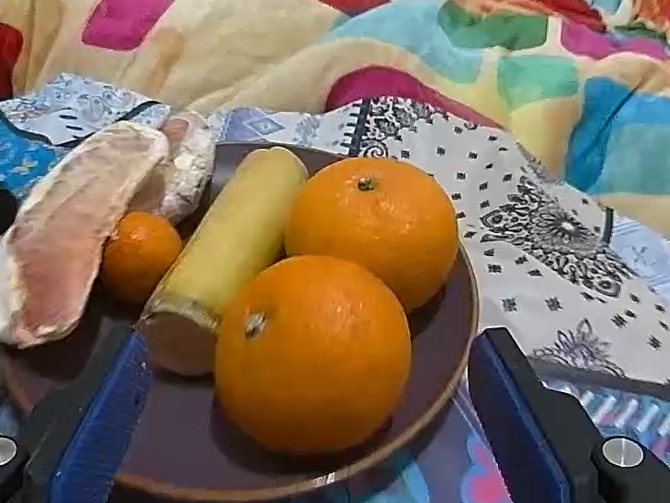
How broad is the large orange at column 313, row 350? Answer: 5.9 cm
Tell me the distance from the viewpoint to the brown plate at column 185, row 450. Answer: 17.3 cm
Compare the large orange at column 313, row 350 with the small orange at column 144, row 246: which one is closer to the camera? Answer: the large orange
